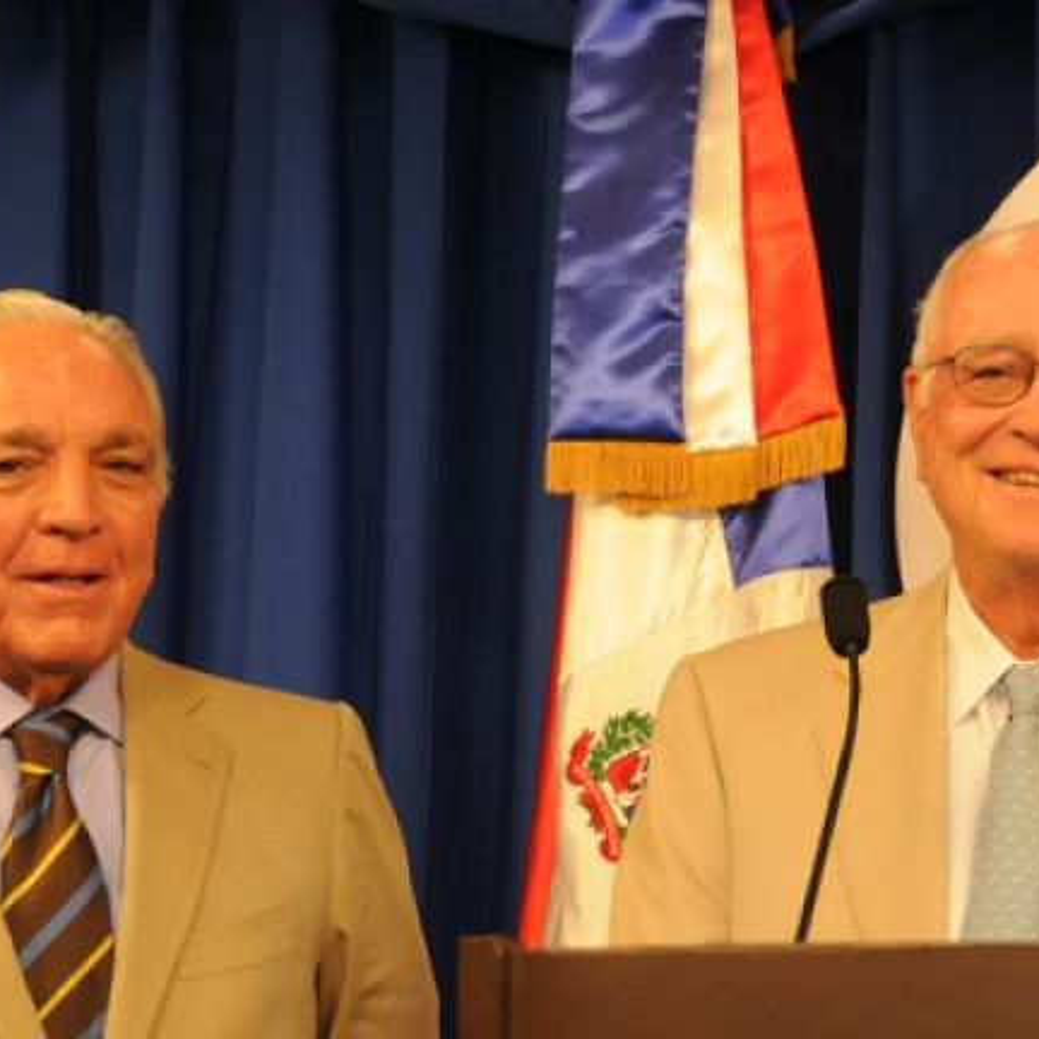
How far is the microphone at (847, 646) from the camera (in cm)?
202.1
